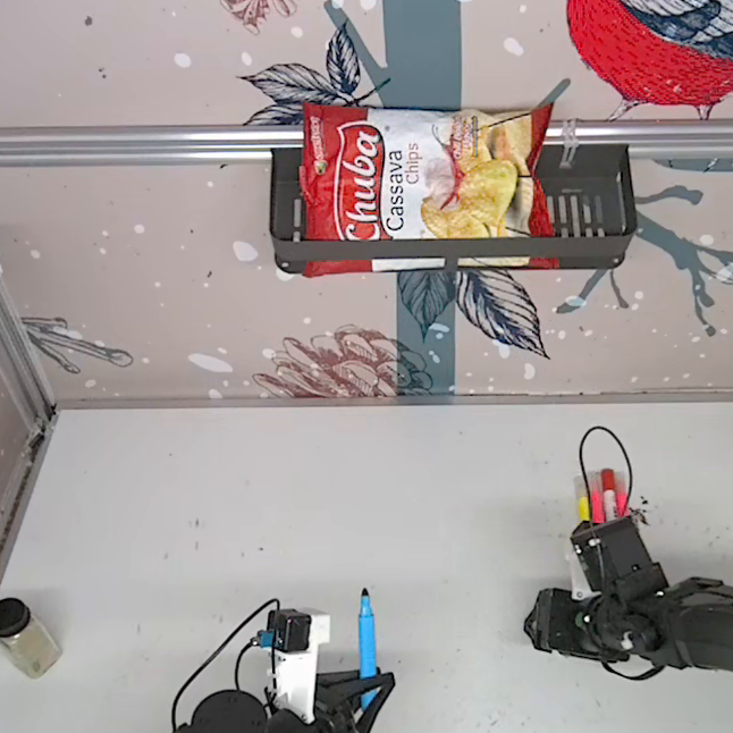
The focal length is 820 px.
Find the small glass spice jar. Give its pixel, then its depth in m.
(15, 626), 0.884 m
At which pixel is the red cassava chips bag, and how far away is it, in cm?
(382, 188), 89.9 cm
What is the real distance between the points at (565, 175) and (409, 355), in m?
0.370
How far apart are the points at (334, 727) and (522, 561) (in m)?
0.469
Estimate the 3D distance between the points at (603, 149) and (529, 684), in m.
0.611
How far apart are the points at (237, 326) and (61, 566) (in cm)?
40.7
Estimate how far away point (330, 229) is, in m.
0.904
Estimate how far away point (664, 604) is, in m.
0.709
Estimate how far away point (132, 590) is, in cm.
103.4
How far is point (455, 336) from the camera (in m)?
1.201
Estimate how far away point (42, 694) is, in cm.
95.2
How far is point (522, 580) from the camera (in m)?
1.034
